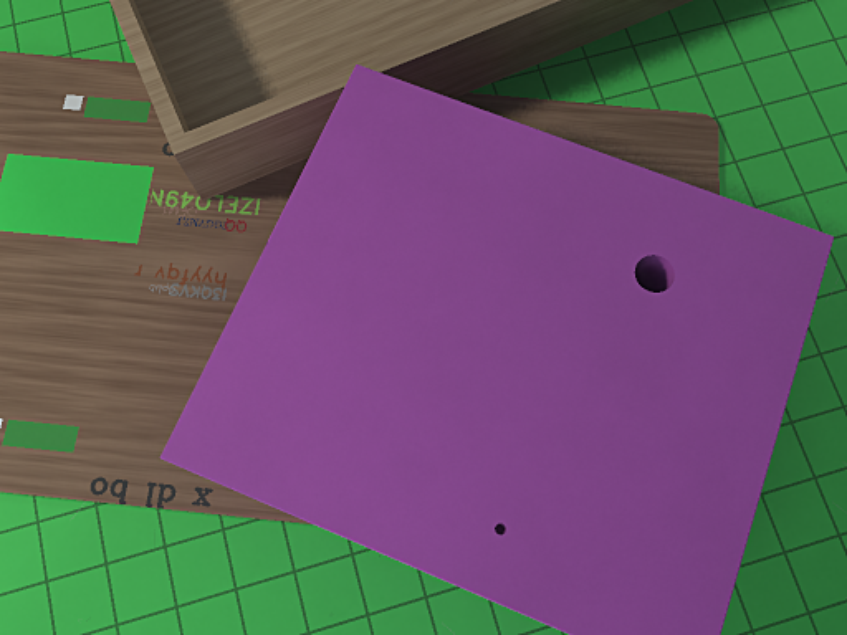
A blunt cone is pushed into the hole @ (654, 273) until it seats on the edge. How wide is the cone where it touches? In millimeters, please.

16

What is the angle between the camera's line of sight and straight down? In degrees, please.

16

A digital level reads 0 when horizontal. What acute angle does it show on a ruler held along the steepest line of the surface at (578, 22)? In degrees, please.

90

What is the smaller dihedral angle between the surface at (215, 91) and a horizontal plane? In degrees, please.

0

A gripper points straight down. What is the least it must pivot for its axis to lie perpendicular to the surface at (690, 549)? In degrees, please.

0

